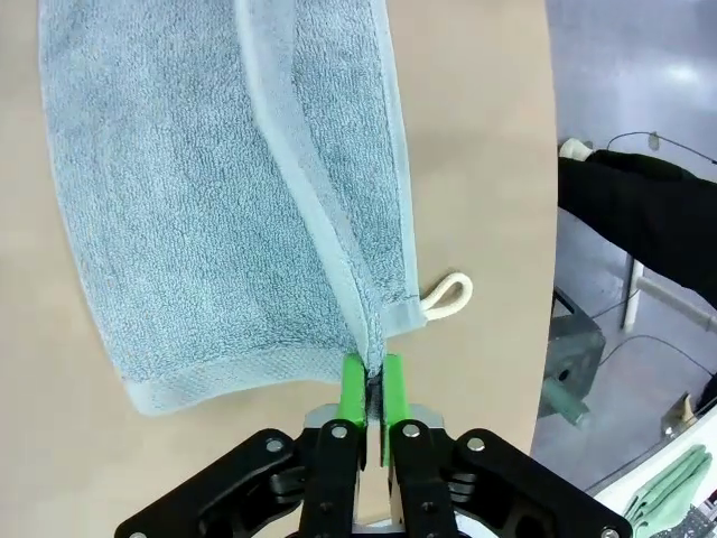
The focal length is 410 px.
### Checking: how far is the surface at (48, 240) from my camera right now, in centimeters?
15.9 cm.

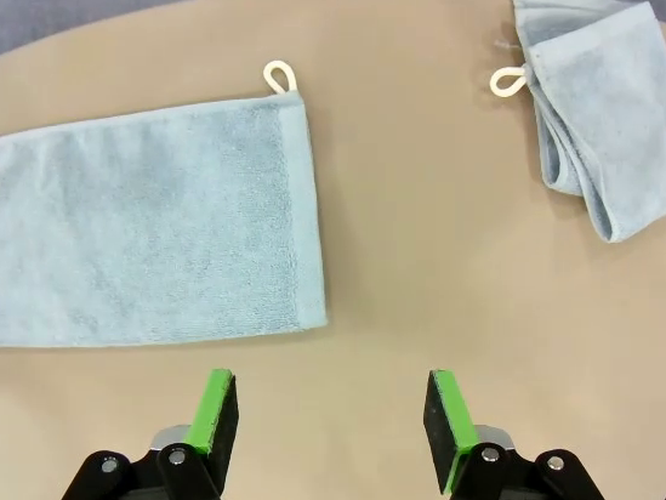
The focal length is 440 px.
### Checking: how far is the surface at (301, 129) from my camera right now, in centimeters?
30.3 cm.

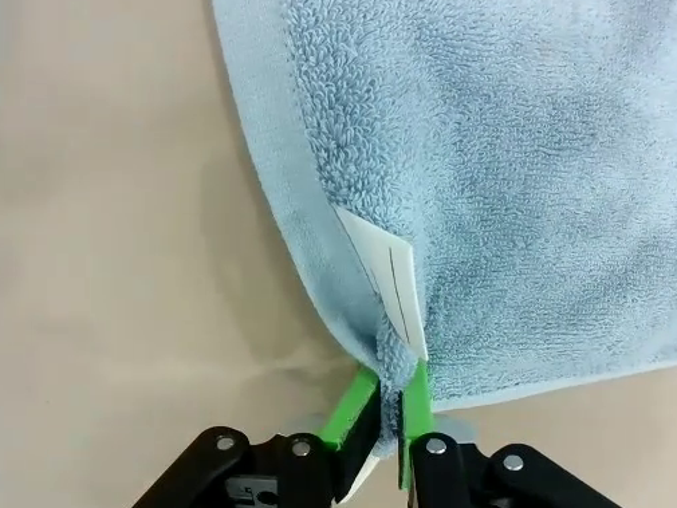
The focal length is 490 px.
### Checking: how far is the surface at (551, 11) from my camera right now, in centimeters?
10.7 cm.

